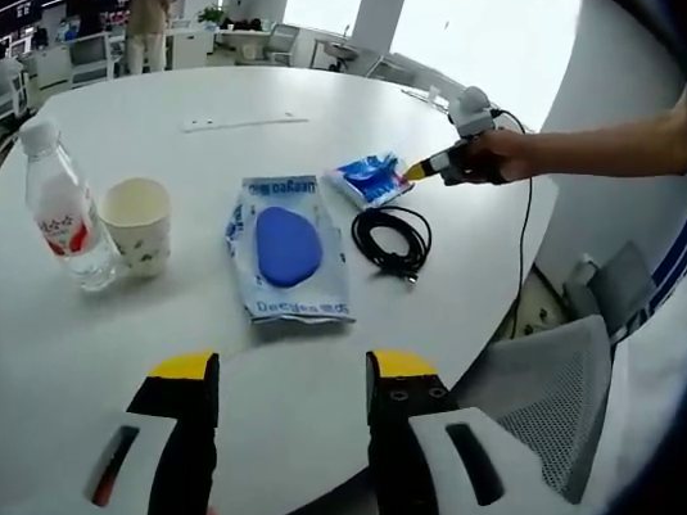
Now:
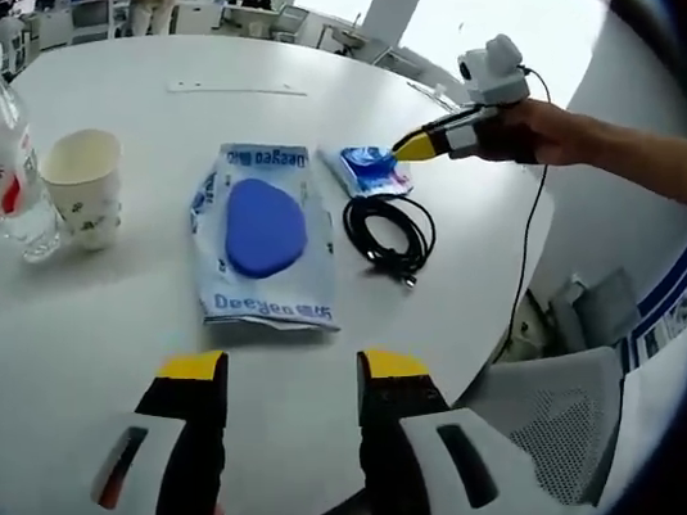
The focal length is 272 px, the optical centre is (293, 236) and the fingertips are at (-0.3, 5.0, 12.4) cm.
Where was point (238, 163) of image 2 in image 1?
[259, 194]
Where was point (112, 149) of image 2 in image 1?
[163, 196]
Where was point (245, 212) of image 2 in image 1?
[271, 235]
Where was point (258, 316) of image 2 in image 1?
[292, 314]
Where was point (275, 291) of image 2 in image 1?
[302, 295]
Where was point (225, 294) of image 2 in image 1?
[264, 301]
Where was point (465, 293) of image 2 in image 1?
[463, 285]
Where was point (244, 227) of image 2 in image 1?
[272, 248]
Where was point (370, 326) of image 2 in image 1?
[380, 317]
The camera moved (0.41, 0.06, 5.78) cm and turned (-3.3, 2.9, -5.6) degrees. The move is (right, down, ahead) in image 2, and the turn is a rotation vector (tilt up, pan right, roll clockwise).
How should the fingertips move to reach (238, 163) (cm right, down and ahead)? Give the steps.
Match in image 1: (259, 194)
Lens distortion: too large to triangulate
Estimated depth ≈ 28.8 cm
Right of the camera ≈ -6.0 cm
Down from the camera ≈ -8.0 cm
From the fingertips = (right, down, depth) - fingertips = (-6.0, -8.0, 28.8) - (-0.3, 5.0, 12.4) = (-5.7, -13.0, 16.4) cm
Would the fingertips close on that exact spot? no
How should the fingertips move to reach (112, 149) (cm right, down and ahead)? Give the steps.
Match in image 1: (163, 196)
Lens distortion: too large to triangulate
Estimated depth ≈ 16.0 cm
Right of the camera ≈ -13.3 cm
Down from the camera ≈ -6.3 cm
From the fingertips = (right, down, depth) - fingertips = (-13.3, -6.3, 16.0) - (-0.3, 5.0, 12.4) = (-13.0, -11.3, 3.6) cm
Would the fingertips close on that exact spot? no
